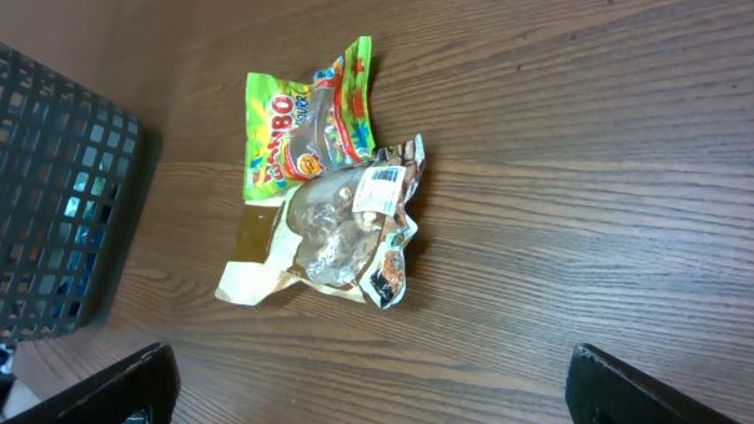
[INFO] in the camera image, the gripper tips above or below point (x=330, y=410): Above.
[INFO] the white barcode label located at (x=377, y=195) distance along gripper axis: 25 cm.
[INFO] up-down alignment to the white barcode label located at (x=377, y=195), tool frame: Down 6 cm.
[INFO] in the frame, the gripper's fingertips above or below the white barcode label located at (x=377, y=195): Below.
